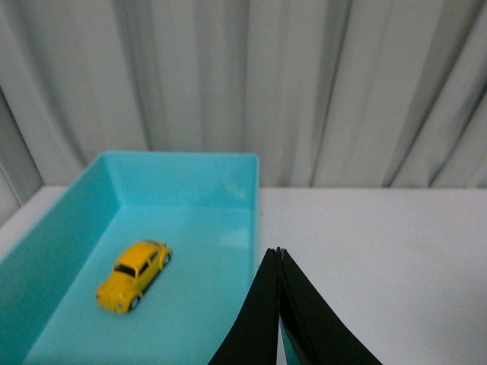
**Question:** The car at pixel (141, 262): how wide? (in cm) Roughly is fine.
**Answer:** 5 centimeters

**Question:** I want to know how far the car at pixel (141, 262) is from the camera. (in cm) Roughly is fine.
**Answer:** 36 centimeters

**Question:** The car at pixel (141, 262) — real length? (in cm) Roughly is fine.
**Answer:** 10 centimeters

